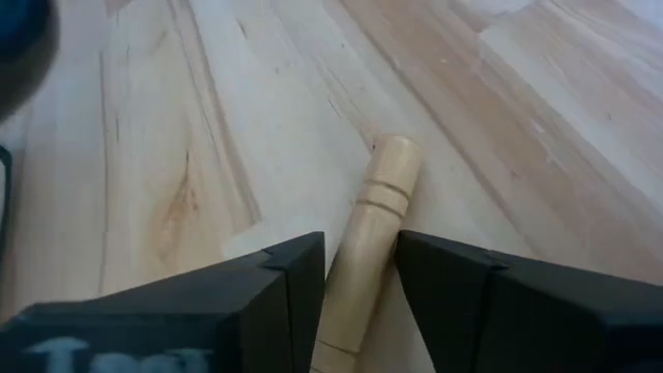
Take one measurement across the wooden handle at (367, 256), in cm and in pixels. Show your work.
Real size ≈ 1.3 cm
Edges: (340, 247), (387, 263)
Apparent size = √((387 - 340)² + (263 - 247)²) = 50 px
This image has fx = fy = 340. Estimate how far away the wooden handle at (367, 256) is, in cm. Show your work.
Depth = focal length × real size / apparent size = 340 × 1.3 / 50 = 8.8 cm
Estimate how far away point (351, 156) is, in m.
0.108
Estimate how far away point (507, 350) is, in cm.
5.0
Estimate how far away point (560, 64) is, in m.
0.098
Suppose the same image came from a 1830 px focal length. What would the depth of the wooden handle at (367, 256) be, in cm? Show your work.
Depth = focal length × real size / apparent size = 1830 × 1.3 / 50 = 47.6 cm
